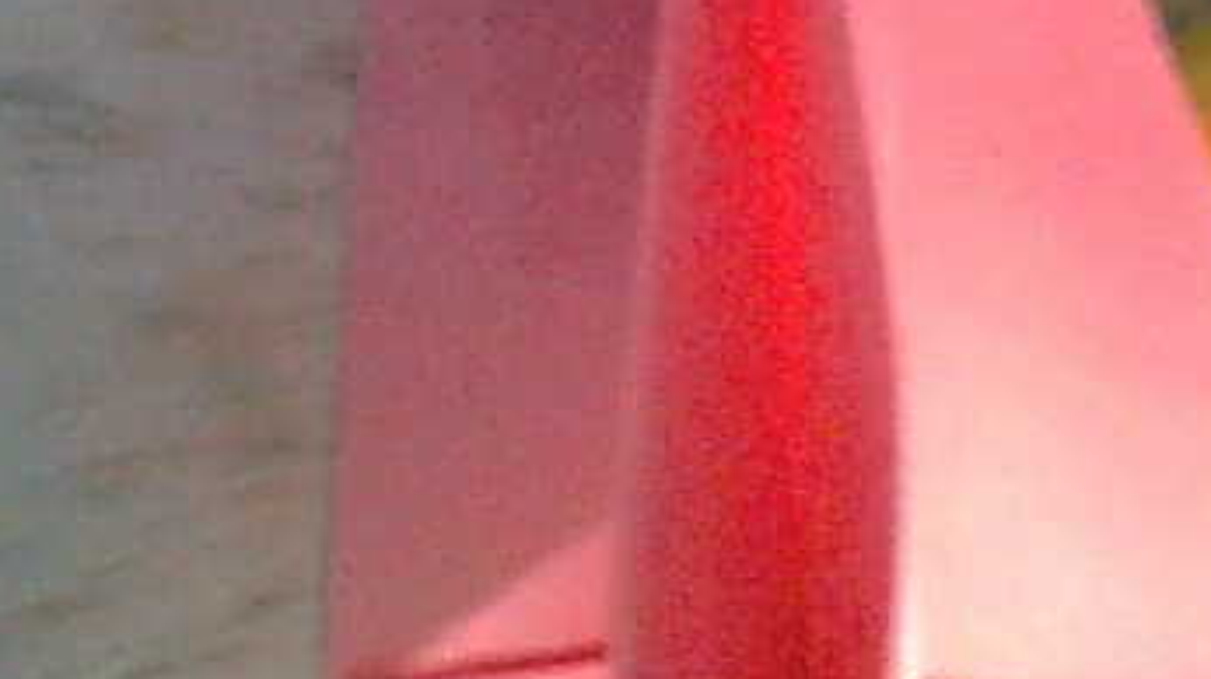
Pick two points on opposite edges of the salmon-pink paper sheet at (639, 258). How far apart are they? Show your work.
Real span ≈ 6.2 cm
Edge pixels: (349, 370), (1166, 57)
Apparent span = √((1166 − 349)² + (370 − 57)²) = 875 px
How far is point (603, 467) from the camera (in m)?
0.10
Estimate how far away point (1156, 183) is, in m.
0.10
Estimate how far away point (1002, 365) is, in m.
0.11
